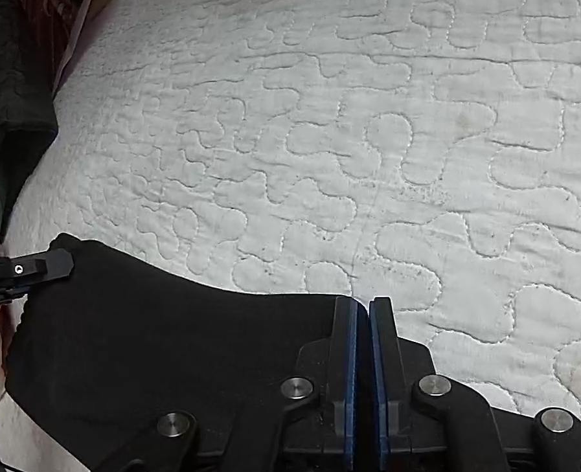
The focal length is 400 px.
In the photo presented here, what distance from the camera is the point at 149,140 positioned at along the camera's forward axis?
0.256 meters

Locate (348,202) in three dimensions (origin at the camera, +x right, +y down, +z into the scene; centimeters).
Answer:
(2.2, -1.3, 15.2)

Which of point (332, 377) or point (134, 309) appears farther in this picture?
point (134, 309)

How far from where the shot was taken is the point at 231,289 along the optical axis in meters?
0.176

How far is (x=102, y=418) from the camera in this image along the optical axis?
0.168 meters

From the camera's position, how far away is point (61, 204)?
0.317 metres

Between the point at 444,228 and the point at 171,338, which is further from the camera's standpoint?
the point at 171,338

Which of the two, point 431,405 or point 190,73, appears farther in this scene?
point 190,73

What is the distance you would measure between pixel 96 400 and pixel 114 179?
0.517 feet

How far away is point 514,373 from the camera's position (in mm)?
101

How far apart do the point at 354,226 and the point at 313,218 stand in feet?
0.064

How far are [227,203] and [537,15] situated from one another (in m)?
0.166

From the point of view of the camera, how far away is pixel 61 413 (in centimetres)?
18.5

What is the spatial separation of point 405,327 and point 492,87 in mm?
94

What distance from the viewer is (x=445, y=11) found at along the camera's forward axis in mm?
149

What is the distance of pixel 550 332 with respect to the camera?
97 millimetres

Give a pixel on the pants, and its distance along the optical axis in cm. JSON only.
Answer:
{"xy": [192, 343], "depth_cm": 14.4}

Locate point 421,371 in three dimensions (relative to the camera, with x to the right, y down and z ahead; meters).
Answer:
(0.026, 0.029, 0.077)
